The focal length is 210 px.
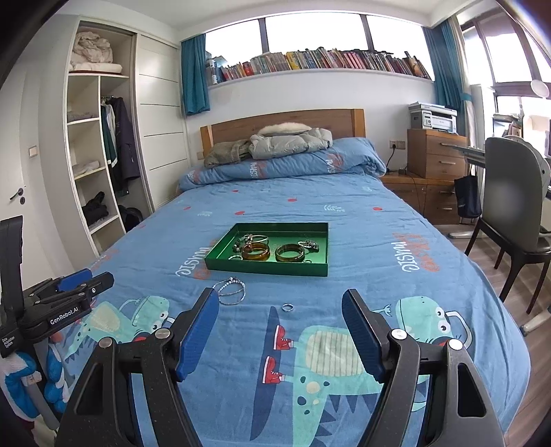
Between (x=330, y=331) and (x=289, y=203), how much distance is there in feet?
2.263

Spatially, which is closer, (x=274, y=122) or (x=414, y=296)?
(x=414, y=296)

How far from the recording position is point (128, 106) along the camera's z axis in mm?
1159

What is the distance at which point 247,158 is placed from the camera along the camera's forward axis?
1532mm

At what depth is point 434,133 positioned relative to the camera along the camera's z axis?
50.02 inches

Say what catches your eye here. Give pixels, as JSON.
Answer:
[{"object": "ring", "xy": [288, 307]}, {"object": "chain", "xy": [231, 291]}]

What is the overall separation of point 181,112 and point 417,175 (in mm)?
2432

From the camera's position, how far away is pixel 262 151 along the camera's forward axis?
56.49 inches

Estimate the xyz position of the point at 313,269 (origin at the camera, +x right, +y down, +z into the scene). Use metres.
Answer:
(0.071, 0.077, 0.456)

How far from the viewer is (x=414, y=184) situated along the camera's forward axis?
1.478m

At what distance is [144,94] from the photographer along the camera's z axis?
1.235m

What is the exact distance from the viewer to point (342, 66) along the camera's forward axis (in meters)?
1.465

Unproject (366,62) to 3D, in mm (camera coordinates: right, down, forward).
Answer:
(824, -1649, 1406)

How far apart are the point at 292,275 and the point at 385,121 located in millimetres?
1923

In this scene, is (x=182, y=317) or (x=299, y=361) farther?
(x=299, y=361)

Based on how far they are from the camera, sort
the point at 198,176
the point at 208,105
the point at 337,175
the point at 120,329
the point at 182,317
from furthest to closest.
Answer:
1. the point at 208,105
2. the point at 198,176
3. the point at 337,175
4. the point at 120,329
5. the point at 182,317

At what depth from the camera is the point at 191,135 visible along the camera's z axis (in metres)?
1.960

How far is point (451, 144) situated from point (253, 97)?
6.127ft
